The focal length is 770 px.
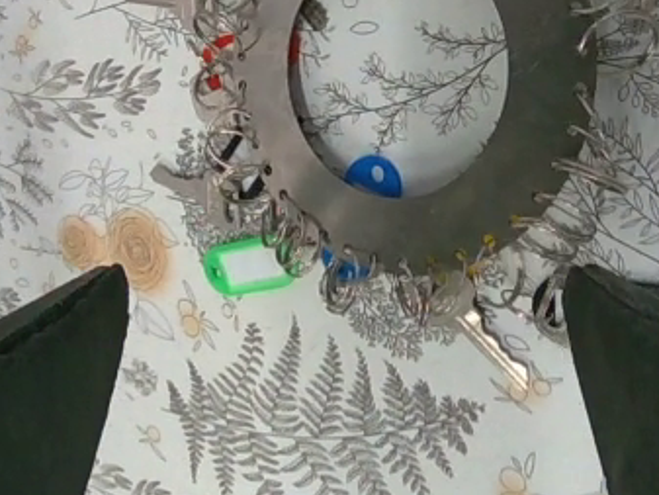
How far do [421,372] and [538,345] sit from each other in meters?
0.048

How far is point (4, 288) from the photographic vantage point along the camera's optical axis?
41.9 cm

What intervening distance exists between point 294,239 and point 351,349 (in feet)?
0.157

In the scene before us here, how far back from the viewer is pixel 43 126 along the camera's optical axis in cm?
37.2

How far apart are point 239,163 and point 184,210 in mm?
42

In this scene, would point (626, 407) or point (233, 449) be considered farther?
point (233, 449)

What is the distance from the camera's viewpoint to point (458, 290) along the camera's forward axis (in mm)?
262

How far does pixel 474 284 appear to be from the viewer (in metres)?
0.261

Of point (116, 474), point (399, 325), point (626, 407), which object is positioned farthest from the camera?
point (116, 474)

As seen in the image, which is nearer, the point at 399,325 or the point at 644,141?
the point at 644,141

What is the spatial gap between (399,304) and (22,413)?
18.8 cm

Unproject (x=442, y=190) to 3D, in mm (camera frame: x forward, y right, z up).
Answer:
(248, 37, 19)

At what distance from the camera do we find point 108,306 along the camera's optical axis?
0.459ft

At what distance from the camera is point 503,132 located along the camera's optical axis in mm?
231

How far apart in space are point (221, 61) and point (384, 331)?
0.121 m

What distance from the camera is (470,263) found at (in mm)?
250

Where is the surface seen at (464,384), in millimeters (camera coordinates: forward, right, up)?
(276, 48, -48)

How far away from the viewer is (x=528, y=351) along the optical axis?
10.21 inches

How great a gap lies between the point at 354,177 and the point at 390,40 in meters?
0.051

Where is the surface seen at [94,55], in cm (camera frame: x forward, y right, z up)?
(34.2, -10.6, 8.7)

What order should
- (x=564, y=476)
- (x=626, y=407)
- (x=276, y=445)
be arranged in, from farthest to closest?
1. (x=276, y=445)
2. (x=564, y=476)
3. (x=626, y=407)

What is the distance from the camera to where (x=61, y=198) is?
0.376m

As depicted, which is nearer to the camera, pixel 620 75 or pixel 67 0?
pixel 620 75
